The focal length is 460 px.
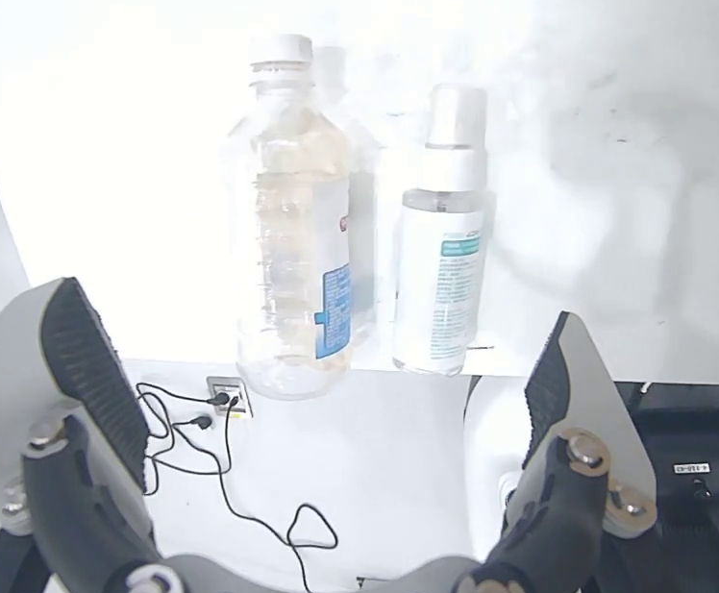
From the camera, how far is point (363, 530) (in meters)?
1.184

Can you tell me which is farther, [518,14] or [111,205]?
[111,205]

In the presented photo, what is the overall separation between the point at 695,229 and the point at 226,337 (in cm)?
27.8

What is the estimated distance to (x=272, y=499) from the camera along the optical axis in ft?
4.118

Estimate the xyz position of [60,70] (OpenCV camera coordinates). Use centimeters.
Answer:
(-19.7, -14.9, 28.0)

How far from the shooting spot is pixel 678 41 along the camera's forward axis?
194mm

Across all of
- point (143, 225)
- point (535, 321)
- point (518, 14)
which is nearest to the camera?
point (518, 14)

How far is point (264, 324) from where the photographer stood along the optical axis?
241 millimetres

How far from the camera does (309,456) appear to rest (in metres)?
1.150

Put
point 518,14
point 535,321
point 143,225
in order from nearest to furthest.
point 518,14
point 535,321
point 143,225

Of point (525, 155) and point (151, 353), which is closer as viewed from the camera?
point (525, 155)

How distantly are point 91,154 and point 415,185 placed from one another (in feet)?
0.735

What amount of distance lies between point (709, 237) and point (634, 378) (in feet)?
0.256

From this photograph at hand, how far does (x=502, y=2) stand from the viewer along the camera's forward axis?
20.4 centimetres

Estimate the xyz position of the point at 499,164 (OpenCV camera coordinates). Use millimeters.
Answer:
(69, -65, 232)

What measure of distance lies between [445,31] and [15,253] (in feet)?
4.817

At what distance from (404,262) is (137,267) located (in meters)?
0.202

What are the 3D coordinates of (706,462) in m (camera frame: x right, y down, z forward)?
(0.453, 0.217, 0.613)

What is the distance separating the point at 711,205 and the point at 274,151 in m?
0.206

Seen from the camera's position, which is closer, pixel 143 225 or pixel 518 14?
pixel 518 14

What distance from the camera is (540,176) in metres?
0.233

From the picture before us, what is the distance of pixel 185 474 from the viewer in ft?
4.372

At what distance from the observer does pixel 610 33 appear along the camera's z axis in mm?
199
